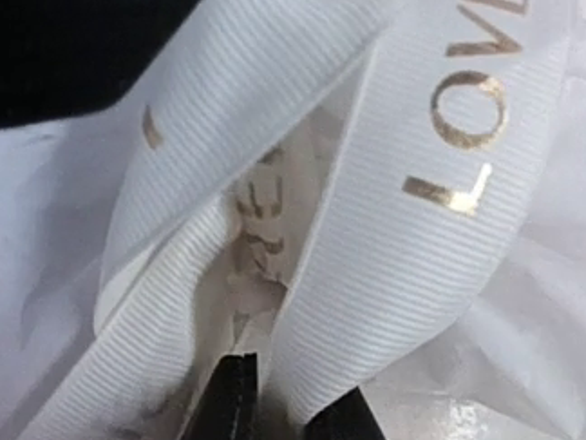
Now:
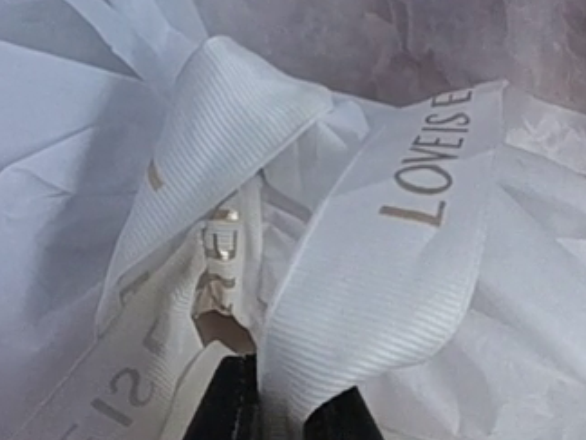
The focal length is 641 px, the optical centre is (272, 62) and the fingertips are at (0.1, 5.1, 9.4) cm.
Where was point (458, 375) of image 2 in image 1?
[585, 367]
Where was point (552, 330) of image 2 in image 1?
out of view
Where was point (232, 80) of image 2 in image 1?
out of view
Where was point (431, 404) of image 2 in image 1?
[545, 403]
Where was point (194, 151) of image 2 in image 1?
[204, 87]
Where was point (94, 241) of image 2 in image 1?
[95, 198]
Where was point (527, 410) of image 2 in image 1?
out of view
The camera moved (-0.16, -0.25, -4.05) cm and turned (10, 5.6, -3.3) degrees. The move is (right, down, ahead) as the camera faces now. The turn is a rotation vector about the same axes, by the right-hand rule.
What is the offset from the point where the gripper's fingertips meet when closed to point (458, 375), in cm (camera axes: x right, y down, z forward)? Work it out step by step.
Same point in image 1: (585, 367)
Lens distortion: large, but it mostly cancels out here
With the camera's turn undone = (585, 367) rotated by (-10, -5.6, 3.3) degrees = (517, 519)
Shift in y = 519 − 375 = 144 px
Pixels from centre = 519 − 62 = 457 px
Depth = (focal length × move down − pixels from centre × move ahead) / shift = (641 × (-0.25) − 457 × (-4.05)) / 144 = (-160.25 − (-1850.85)) / 144 = 1690.6 / 144 = 11.7 cm
Right of the camera ≈ 3.8 cm
Down from the camera ≈ 6.4 cm
Offset = (right, down, depth) − fingertips = (3.8, 6.4, 11.7) − (0.1, 5.1, 9.4) = (3.7, 1.3, 2.3) cm
Would closing now pinch that exact spot? no
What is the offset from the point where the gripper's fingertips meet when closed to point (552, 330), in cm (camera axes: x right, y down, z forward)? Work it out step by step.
Same point in image 1: out of view, so can't triangulate
Estimated depth ≈ 12.0 cm
Right of the camera ≈ 6.0 cm
Down from the camera ≈ 5.7 cm
Offset = (right, down, depth) − fingertips = (6.0, 5.7, 12.0) − (0.1, 5.1, 9.4) = (5.9, 0.6, 2.6) cm
Would closing now pinch that exact spot? no
